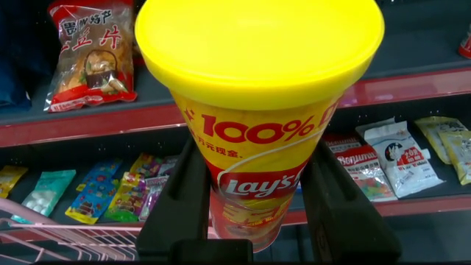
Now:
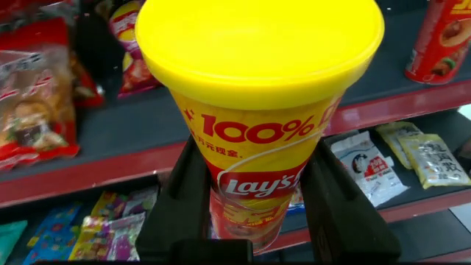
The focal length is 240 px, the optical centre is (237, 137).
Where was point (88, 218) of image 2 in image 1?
[127, 175]
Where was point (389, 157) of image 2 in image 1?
[426, 150]
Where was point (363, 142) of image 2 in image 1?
[400, 132]
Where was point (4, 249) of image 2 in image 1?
[57, 190]
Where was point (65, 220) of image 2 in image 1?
[107, 173]
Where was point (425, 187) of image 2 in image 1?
[462, 183]
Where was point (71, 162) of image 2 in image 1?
[129, 105]
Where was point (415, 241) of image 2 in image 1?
[443, 244]
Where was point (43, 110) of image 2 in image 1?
[110, 59]
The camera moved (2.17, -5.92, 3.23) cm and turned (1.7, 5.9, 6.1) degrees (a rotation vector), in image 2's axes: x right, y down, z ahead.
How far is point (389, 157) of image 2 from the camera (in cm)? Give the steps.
Same point in image 1: (426, 150)
Lens distortion: small
Without the rotation = (426, 150) rotated by (-1.7, -5.9, -6.1) degrees = (390, 138)
Parallax in y = 138 − 157 = -19 px
Pixels from centre = 138 − 137 = 1 px
Depth = (focal length × move down − pixels from centre × move ahead) / parallax = (240 × (-5.92) − 1 × 3.23) / (-19) = (-1420.8 − 3.23) / (-19) = -1424.03 / (-19) = 74.9 cm
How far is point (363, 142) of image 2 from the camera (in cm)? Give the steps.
Same point in image 1: (400, 132)
Lens distortion: small
Without the rotation = (400, 132) rotated by (-1.7, -5.9, -6.1) degrees = (365, 124)
Parallax in y = 124 − 142 = -18 px
Pixels from centre = 124 − 137 = -13 px
Depth = (focal length × move down − pixels from centre × move ahead) / parallax = (240 × (-5.92) − (-13) × 3.23) / (-18) = (-1420.8 − (-41.99)) / (-18) = -1378.81 / (-18) = 76.6 cm
